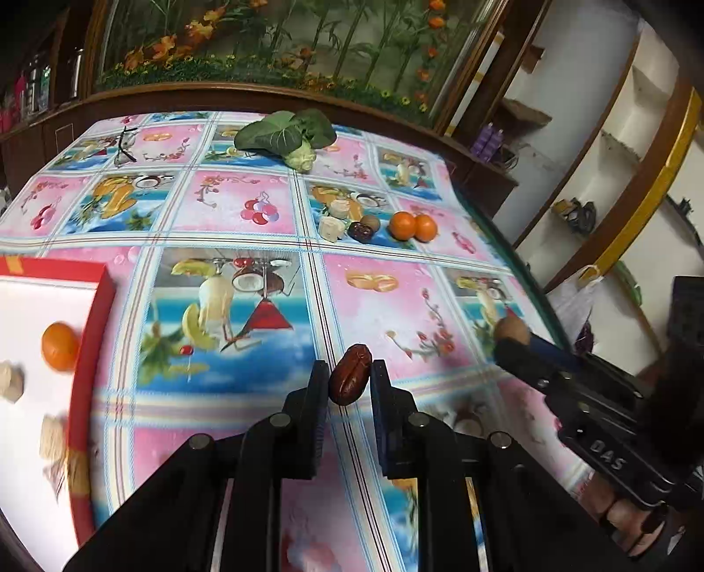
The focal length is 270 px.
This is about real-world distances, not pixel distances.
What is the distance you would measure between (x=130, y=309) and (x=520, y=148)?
1801 millimetres

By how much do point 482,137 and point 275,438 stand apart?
149.7cm

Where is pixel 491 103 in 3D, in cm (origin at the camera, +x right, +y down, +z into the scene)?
(74.1, -101.4, 99.4)

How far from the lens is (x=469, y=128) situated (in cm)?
116.0

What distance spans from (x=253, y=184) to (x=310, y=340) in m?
0.204

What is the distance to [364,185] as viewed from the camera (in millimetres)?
364

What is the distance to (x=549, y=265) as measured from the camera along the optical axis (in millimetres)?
1067

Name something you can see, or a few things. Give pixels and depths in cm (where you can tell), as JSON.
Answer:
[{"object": "red date", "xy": [350, 381], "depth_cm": 10.7}, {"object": "red tray", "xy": [81, 374]}, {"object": "tablecloth", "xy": [247, 207], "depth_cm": 24.6}]

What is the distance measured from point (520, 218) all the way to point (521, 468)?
1631mm

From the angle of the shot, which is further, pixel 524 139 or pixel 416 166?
pixel 524 139

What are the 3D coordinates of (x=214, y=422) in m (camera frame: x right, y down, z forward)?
(-0.073, 0.068, 0.124)

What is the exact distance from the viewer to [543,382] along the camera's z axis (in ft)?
0.342

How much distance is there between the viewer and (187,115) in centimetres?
32.0

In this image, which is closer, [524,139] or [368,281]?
[368,281]

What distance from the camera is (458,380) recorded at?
0.199 m

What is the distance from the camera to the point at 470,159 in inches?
44.10

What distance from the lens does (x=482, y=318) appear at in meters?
0.262

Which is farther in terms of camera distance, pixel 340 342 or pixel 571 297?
pixel 571 297
